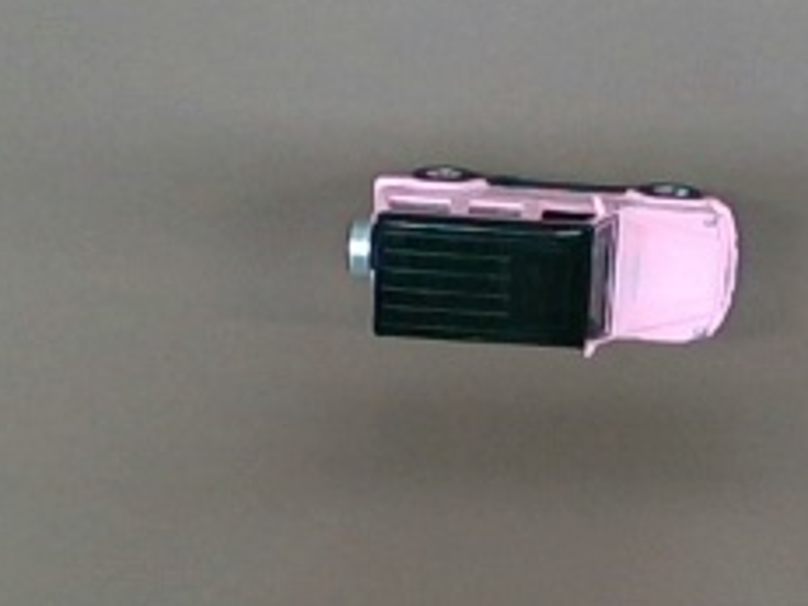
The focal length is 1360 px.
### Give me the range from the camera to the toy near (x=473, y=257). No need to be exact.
About 41 centimetres

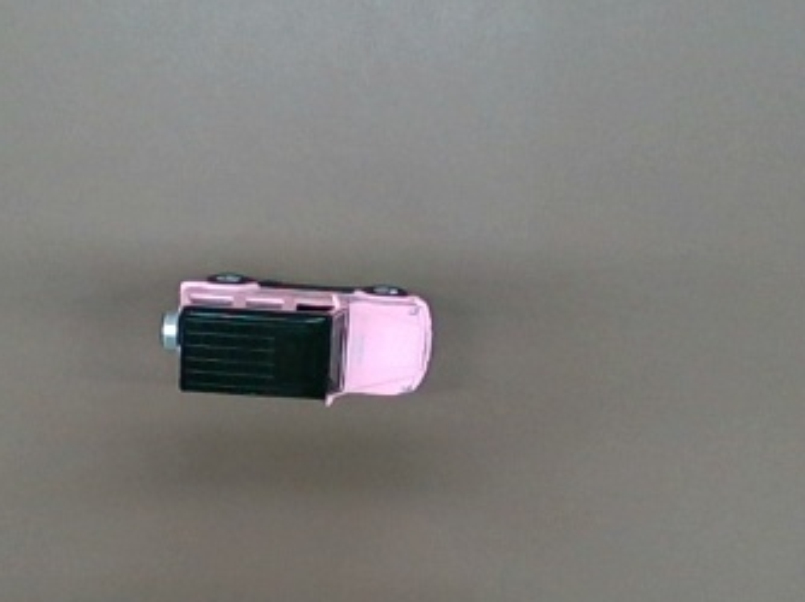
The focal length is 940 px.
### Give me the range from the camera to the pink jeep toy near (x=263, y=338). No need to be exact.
About 41 centimetres

